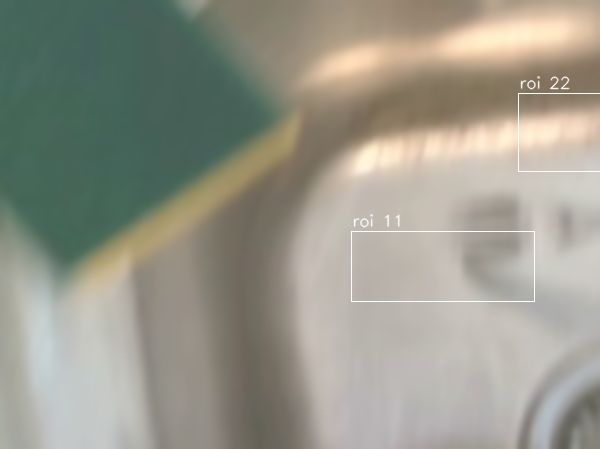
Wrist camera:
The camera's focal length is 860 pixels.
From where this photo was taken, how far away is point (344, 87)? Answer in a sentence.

It's roughly 0.404 m from the lens.

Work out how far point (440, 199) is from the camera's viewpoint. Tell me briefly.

Looks like 0.404 m.

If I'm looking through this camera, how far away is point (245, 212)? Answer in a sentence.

The camera is 0.404 m from point (245, 212).

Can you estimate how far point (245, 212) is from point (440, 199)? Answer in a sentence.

It's about 0.092 m.

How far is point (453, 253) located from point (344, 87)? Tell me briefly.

Somewhere around 0.094 m.

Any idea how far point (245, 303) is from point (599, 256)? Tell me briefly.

Around 0.169 m.

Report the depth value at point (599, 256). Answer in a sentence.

The depth is 0.404 m.

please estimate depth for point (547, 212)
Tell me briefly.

Around 0.403 m.

